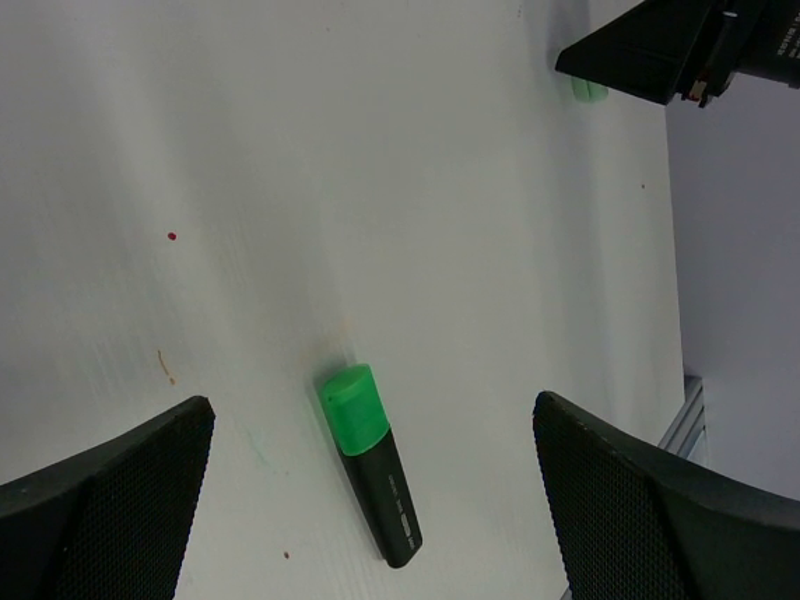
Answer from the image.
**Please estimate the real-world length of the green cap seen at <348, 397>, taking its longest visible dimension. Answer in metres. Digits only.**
0.037

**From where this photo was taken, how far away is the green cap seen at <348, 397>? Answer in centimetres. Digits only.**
23.2

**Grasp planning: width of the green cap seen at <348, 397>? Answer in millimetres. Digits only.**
25

